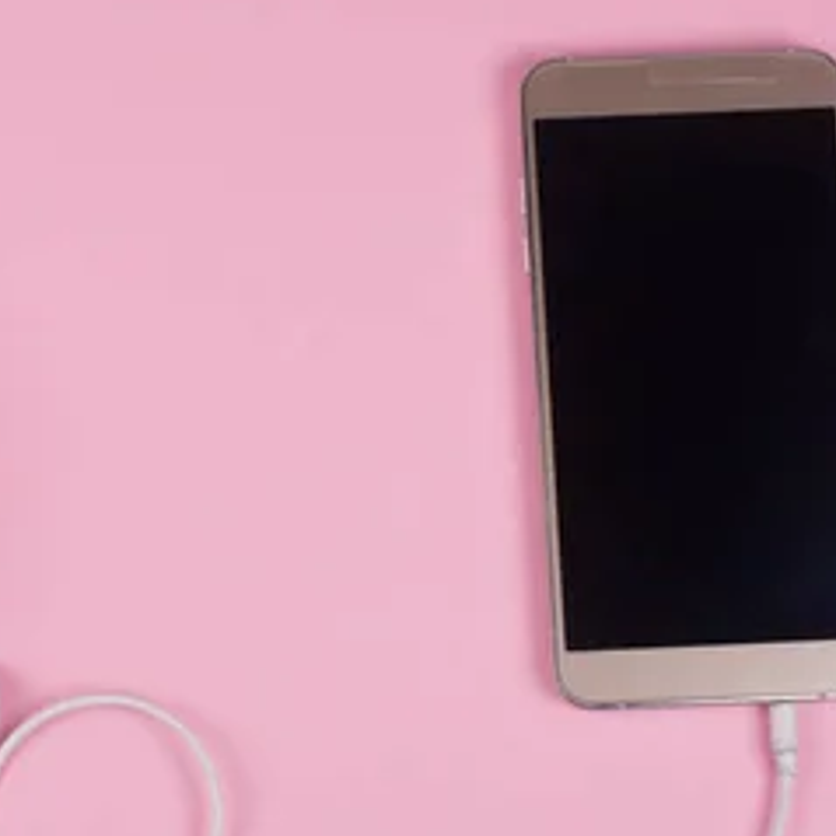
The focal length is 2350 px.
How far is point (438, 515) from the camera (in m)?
0.54
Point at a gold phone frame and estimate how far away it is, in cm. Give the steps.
Position in the image: (676, 99)
Opposite edges: (669, 57), (725, 701)
Size in the image = √((725 - 669)² + (701 - 57)²) = 646 px
Actual size ≈ 14.6 cm
Distance from the camera = focal length × actual size / size in the image = 2350 × 14.6 / 646 = 53.1 cm
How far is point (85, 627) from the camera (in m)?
0.54
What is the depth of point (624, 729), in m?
0.54
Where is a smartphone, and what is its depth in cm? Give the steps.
Position in the image: (697, 376)
Opposite edges: (676, 61), (725, 697)
Size in the image = √((725 - 676)² + (697 - 61)²) = 638 px
Actual size ≈ 14.4 cm
Distance from the camera = focal length × actual size / size in the image = 2350 × 14.4 / 638 = 53.0 cm
